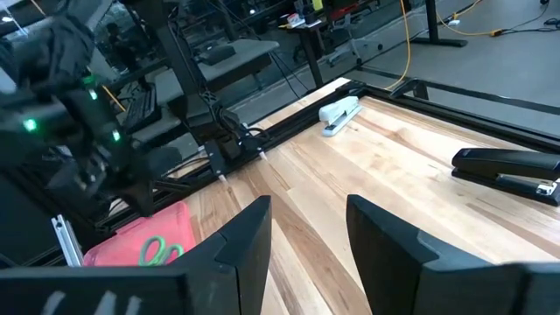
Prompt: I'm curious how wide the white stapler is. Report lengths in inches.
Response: 2 inches.

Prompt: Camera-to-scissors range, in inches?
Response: 20 inches.

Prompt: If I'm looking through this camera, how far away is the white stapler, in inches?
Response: 25 inches.

